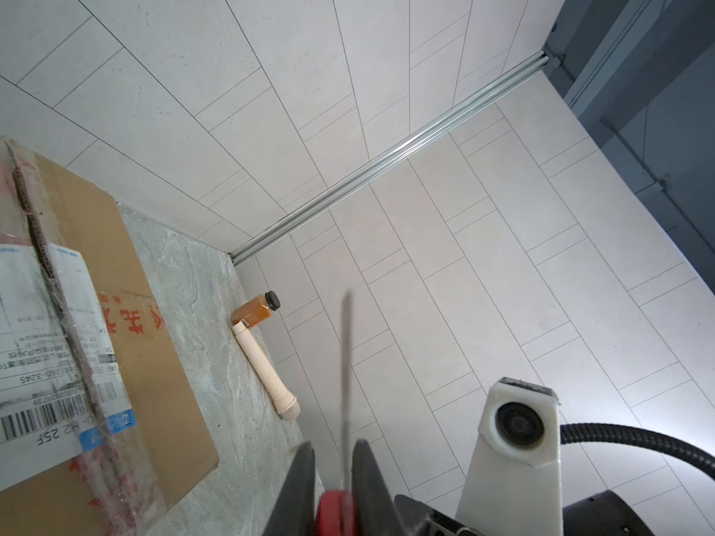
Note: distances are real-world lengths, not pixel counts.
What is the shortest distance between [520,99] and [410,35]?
0.426 m

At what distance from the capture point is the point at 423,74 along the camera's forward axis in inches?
26.01

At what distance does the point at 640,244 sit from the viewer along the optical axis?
2.397 feet

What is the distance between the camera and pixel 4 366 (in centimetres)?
14.2

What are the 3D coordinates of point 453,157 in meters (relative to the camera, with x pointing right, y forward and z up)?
(0.248, 0.833, 0.269)

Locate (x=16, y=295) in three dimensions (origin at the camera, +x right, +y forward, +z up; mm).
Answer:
(-204, 161, -15)

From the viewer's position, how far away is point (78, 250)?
0.693 ft

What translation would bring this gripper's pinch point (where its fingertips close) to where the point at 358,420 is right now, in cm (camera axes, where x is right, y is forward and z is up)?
(0.8, 65.5, -31.0)

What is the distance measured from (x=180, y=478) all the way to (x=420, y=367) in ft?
2.027

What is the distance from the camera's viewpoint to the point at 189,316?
521 millimetres

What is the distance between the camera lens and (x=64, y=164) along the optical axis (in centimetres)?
41.6

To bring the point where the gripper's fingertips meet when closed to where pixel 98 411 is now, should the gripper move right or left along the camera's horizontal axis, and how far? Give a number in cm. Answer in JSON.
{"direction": "left", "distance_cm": 15.2}

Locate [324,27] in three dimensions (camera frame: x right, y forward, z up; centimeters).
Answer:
(-5.3, 46.6, 33.5)

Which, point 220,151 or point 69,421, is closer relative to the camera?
point 69,421

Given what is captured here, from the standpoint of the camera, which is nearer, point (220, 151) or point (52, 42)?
point (52, 42)

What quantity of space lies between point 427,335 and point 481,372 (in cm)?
14.3

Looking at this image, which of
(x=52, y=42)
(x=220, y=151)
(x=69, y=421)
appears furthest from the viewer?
(x=220, y=151)

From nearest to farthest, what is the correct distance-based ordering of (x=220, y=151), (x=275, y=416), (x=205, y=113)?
(x=205, y=113) < (x=220, y=151) < (x=275, y=416)

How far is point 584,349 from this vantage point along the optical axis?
2.314 ft

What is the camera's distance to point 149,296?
0.899ft

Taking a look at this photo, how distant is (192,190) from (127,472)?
1.763 feet

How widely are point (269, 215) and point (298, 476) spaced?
0.789 meters

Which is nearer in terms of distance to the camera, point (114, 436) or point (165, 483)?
point (114, 436)

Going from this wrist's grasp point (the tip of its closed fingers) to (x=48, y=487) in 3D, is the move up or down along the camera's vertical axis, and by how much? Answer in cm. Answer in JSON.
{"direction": "down", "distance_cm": 4.8}

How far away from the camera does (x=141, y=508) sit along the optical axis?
0.542 ft

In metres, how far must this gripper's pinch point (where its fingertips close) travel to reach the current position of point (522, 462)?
0.118

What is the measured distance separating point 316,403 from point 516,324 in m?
0.527
